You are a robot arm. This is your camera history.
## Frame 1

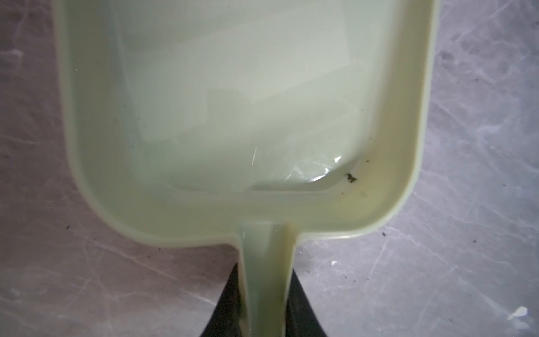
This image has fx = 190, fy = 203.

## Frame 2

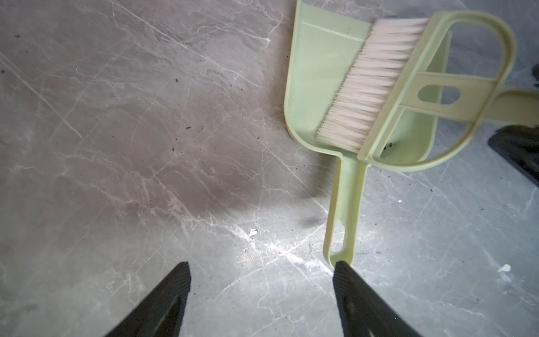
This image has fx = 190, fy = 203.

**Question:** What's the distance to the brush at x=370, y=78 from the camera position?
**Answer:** approx. 153 millimeters

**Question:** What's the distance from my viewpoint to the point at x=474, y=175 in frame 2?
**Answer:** approx. 176 millimeters

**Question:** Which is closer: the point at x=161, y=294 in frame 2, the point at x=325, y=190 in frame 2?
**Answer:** the point at x=161, y=294 in frame 2

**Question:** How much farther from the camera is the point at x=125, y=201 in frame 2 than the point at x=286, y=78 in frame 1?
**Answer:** 74 millimeters

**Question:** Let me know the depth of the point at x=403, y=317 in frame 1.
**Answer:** approx. 115 millimeters

